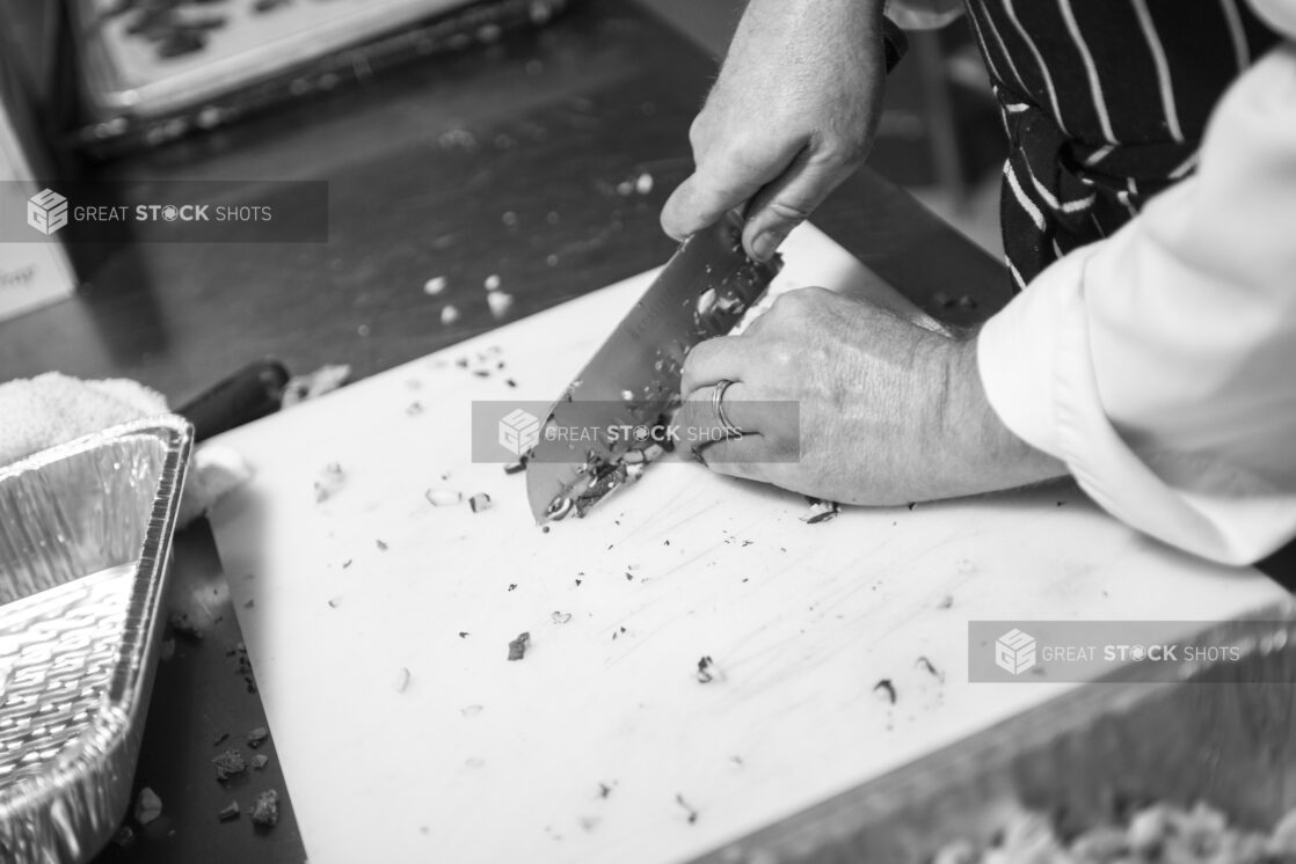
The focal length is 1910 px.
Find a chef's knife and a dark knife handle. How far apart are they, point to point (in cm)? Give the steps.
Chef's knife: pixel (640, 374), depth ≈ 83.6 cm
Dark knife handle: pixel (238, 400), depth ≈ 90.1 cm
Gap across the image ≈ 19.1 cm
Depth gap = 90.1 - 83.6 = 6.5 cm
Total distance = √(gap across the image² + depth gap²) = √(19.1² + 6.5²) = 20.2 cm
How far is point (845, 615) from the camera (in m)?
0.753
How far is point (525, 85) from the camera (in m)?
1.159
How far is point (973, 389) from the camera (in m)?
0.737
